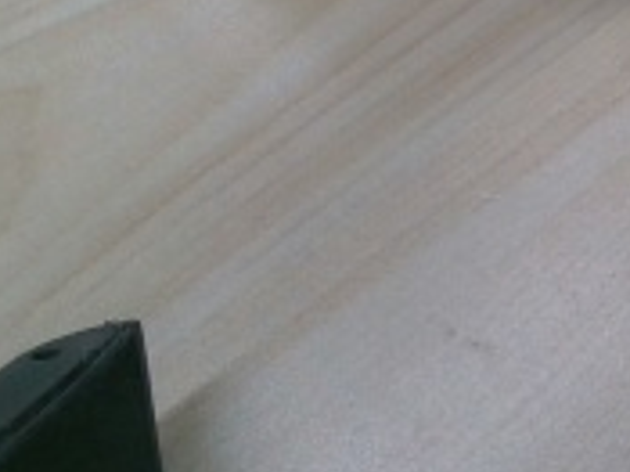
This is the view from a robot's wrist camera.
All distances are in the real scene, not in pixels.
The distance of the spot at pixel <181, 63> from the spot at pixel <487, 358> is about 7 cm.
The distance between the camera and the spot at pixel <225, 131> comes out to 13 cm.
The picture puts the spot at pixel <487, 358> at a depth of 10 cm.
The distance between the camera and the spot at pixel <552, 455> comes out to 9 cm.
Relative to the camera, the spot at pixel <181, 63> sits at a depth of 14 cm.
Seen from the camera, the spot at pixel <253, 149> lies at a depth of 13 cm.
